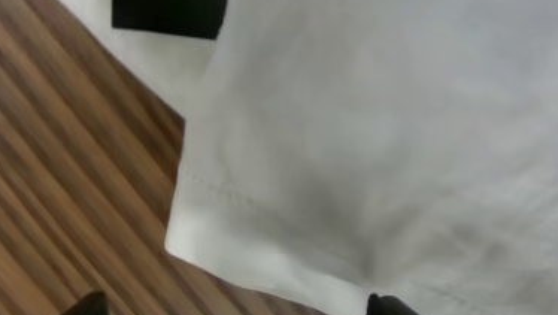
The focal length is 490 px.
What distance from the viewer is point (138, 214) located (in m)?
0.122

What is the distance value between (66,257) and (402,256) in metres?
0.088

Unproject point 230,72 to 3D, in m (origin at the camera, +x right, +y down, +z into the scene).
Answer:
(-0.011, -0.019, 0.106)

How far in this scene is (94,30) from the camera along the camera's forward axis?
10.5 centimetres

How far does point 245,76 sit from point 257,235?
0.128 ft

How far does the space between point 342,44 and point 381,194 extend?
0.036 metres

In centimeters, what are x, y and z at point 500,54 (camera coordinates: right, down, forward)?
(4.5, -2.1, 10.0)

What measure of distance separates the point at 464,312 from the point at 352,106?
0.194 ft

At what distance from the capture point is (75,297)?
0.437ft

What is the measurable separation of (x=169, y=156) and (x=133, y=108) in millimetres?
14

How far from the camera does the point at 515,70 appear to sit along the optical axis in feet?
0.331

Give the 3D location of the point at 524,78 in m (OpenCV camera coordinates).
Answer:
(0.050, -0.016, 0.101)

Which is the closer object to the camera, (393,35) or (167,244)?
(393,35)

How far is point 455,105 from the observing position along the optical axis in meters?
0.105

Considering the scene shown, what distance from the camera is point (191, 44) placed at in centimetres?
10.5

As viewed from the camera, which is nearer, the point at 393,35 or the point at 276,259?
the point at 393,35

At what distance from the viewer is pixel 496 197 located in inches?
4.40

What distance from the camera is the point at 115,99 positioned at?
111 millimetres

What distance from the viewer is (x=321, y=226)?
11.8 centimetres

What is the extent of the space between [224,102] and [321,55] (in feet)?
0.078
